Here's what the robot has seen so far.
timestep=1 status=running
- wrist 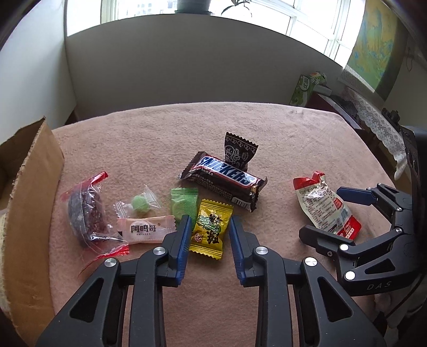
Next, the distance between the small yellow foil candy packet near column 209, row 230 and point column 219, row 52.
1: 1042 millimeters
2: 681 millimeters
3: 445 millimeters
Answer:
2
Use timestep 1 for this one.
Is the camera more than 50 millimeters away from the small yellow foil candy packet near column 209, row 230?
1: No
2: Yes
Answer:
2
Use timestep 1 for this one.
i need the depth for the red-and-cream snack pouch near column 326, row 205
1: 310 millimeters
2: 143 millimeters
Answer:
2
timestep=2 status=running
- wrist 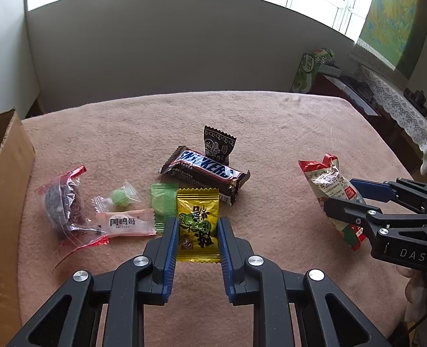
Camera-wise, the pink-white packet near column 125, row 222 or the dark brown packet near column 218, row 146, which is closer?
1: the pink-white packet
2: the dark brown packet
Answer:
1
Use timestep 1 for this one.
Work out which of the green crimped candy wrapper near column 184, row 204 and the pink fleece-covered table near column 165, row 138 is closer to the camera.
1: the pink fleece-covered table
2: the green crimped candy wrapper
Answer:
2
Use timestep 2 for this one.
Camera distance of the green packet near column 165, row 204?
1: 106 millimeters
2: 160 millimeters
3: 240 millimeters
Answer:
2
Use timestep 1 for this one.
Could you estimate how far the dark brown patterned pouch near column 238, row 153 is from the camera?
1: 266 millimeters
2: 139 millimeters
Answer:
2
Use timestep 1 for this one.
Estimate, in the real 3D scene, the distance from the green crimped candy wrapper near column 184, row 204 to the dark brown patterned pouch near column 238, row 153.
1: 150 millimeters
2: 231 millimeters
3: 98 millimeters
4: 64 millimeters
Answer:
4
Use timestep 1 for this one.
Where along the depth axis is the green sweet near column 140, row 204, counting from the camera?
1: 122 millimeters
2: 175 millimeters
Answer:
1
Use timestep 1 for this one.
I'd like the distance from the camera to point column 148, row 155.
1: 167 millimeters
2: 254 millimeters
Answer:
1
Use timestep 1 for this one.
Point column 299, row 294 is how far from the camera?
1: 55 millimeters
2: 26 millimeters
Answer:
1
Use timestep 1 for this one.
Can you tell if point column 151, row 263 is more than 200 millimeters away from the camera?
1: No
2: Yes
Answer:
1
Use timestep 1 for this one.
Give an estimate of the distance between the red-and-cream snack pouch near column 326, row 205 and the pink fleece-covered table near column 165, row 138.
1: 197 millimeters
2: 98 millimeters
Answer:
1
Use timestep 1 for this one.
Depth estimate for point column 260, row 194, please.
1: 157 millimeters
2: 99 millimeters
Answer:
1
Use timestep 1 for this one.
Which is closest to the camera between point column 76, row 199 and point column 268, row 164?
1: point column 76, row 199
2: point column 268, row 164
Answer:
1
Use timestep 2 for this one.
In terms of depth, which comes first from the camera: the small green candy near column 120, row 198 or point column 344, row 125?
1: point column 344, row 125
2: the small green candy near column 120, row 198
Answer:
2
